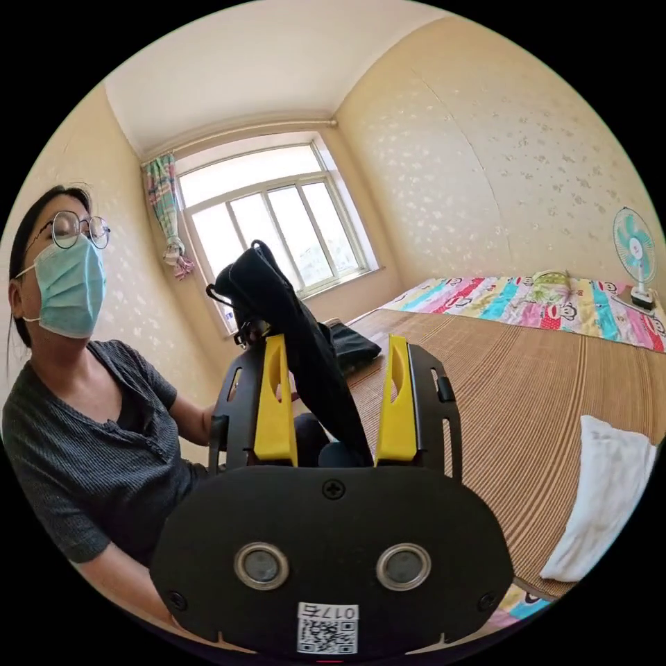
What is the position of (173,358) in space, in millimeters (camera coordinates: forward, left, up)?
(1058, 1097, -126)

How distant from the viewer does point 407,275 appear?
2.22m

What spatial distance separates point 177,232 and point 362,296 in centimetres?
203.7

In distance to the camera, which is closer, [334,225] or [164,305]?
[164,305]

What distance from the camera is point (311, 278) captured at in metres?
2.14

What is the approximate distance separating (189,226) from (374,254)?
7.021 feet

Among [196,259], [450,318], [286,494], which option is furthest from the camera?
[196,259]

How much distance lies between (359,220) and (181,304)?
2.16 meters

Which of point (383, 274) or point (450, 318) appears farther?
point (383, 274)

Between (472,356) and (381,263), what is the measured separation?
1.86m

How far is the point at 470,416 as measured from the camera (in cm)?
44.6

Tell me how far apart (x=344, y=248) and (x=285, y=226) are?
0.77 metres

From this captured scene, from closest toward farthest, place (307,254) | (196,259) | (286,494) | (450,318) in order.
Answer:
(286,494) < (450,318) < (196,259) < (307,254)

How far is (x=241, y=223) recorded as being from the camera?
5.807ft

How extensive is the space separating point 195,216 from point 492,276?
2993 millimetres

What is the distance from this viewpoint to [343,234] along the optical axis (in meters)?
2.26

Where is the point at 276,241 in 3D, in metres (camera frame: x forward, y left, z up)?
(1.944, 0.634, 1.083)

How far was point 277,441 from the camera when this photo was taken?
62mm

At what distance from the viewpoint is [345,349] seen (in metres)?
0.89

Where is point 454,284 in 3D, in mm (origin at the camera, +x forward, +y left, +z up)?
(1504, -1085, 498)

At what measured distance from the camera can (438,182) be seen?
49.24 inches

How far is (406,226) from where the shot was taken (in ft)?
6.15

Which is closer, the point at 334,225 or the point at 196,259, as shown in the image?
the point at 196,259
